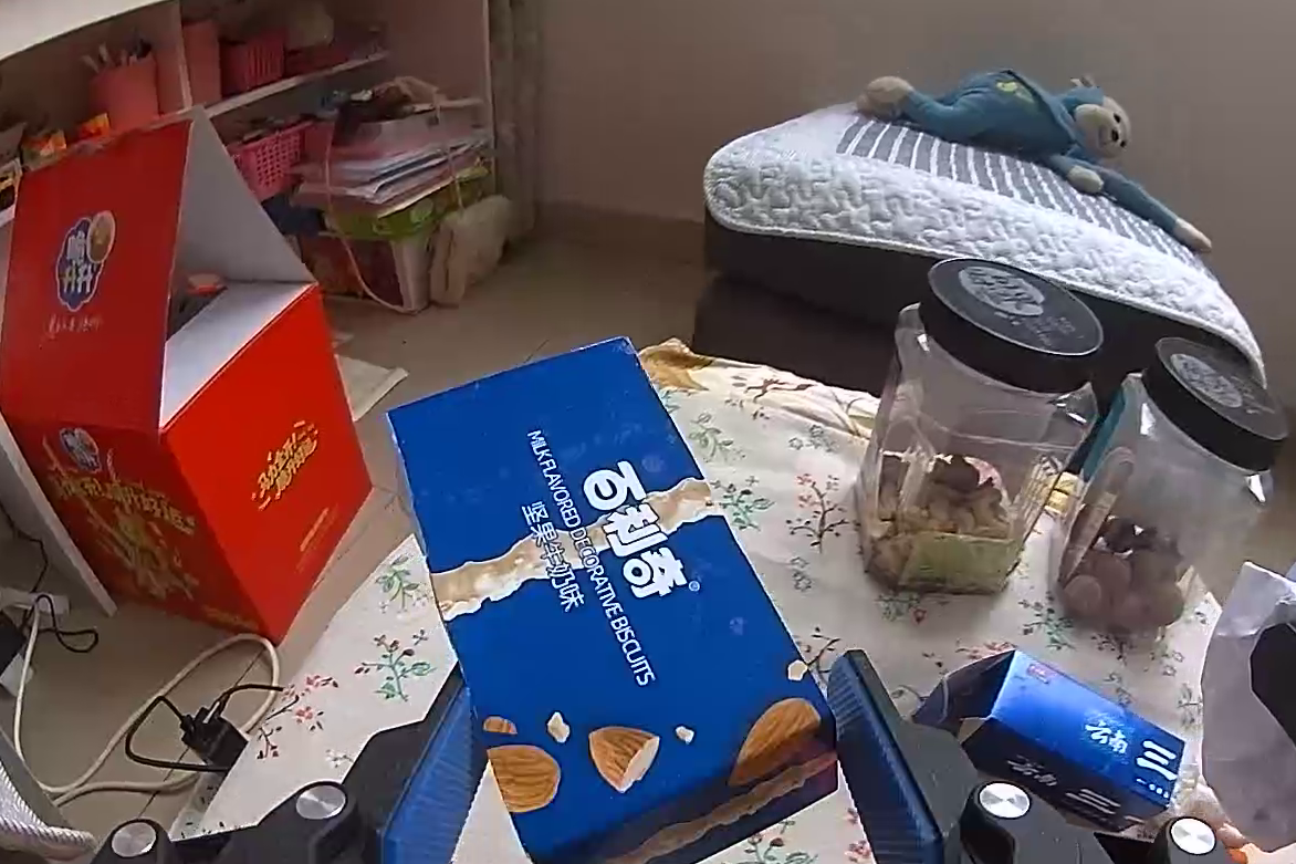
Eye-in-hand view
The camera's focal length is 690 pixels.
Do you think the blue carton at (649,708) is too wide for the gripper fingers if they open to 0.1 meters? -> no
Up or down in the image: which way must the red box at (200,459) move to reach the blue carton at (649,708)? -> down
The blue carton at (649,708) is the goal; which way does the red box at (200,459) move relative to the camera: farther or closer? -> closer
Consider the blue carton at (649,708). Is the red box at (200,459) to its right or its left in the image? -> left
